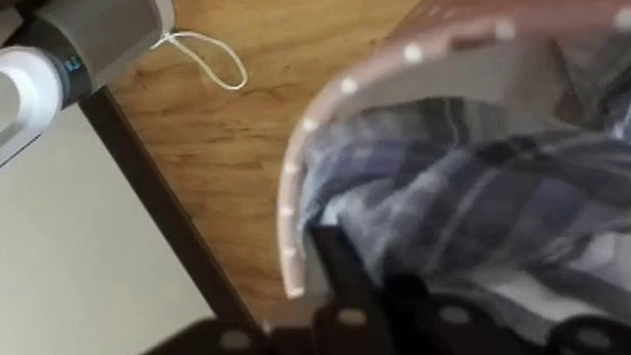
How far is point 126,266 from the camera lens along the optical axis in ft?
8.224

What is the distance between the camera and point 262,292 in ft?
8.852

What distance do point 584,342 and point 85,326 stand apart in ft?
7.877

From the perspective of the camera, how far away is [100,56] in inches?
72.58

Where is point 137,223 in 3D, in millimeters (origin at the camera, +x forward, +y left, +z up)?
(2552, 551, -144)

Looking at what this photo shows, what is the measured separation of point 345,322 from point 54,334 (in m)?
2.344

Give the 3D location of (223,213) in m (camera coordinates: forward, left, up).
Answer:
(2.514, 0.279, -0.109)

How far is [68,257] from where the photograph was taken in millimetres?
2361

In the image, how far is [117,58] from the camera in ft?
6.204

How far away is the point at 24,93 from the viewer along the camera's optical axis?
175.7cm

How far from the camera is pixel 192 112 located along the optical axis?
2.232m

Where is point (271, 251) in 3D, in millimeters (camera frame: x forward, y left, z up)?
(2490, 133, -220)

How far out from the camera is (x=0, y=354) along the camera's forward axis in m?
2.194

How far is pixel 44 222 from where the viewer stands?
91.11 inches
